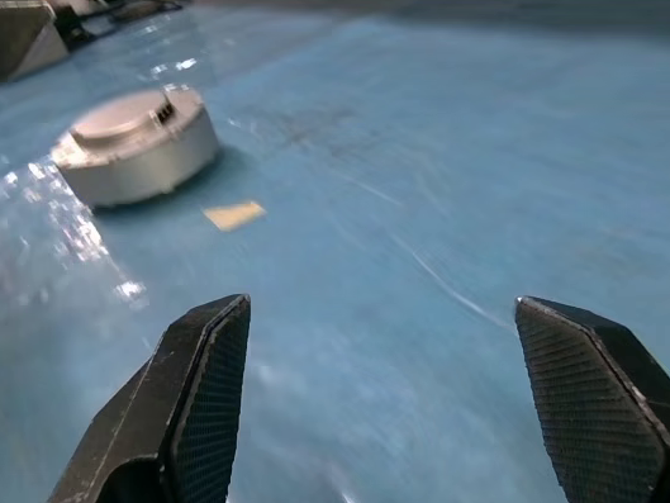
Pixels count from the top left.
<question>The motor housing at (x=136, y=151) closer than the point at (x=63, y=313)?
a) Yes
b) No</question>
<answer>b</answer>
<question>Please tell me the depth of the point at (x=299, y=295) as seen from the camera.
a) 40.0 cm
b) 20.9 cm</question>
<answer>b</answer>
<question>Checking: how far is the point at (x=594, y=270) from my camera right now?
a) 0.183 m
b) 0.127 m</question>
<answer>a</answer>
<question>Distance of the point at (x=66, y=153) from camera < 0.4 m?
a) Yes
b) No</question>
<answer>a</answer>
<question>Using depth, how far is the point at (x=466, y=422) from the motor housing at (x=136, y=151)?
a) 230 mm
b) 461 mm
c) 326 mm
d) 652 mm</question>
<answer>a</answer>
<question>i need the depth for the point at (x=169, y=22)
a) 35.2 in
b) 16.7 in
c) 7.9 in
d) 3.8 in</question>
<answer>a</answer>
